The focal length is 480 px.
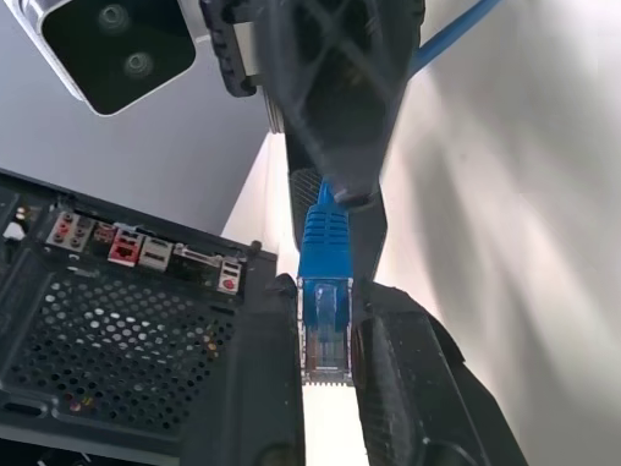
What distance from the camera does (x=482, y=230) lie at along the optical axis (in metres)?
0.16

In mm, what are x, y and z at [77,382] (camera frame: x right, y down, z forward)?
(-134, 86, 265)

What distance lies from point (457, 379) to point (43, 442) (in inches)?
10.01

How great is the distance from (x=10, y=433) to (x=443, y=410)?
259mm

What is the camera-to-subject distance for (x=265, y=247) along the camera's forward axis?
1.426ft

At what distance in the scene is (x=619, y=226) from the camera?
11.9 cm

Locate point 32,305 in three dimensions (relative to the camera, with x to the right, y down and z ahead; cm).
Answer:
(-17.1, 4.4, 28.4)

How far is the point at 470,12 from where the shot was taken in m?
0.15

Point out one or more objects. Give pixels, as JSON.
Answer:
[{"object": "blue ethernet cable", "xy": [324, 307]}]

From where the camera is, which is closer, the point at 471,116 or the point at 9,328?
the point at 471,116

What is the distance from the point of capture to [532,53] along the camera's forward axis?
168 mm

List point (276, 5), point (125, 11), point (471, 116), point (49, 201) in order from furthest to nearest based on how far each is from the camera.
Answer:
point (49, 201), point (471, 116), point (125, 11), point (276, 5)

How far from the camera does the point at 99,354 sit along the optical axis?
28.2cm

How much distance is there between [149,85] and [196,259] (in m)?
0.22

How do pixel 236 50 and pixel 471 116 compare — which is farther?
pixel 471 116

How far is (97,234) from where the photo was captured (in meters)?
0.34

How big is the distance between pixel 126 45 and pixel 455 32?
0.10 meters

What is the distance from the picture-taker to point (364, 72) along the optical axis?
8.2 centimetres
